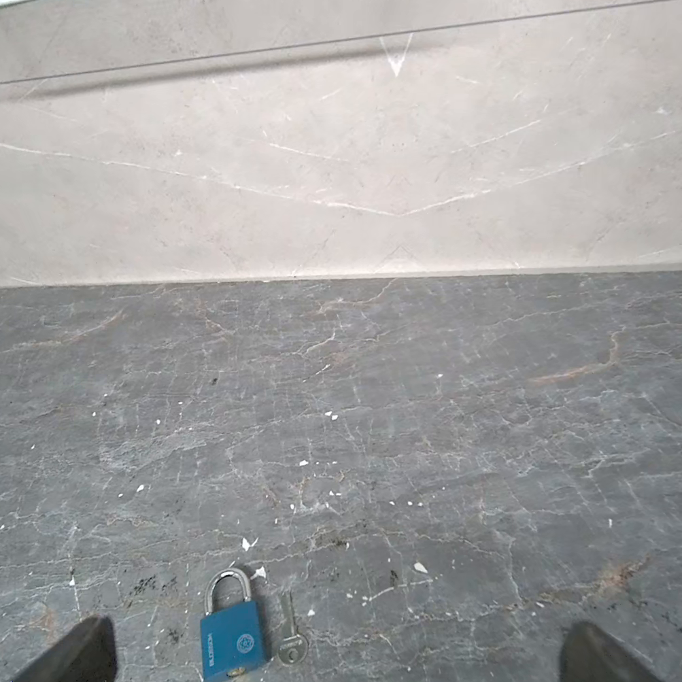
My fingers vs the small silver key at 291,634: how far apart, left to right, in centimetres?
Left: 2.8 centimetres.
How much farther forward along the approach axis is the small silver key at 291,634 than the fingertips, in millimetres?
Approx. 130 millimetres.
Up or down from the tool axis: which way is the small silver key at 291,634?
Down.
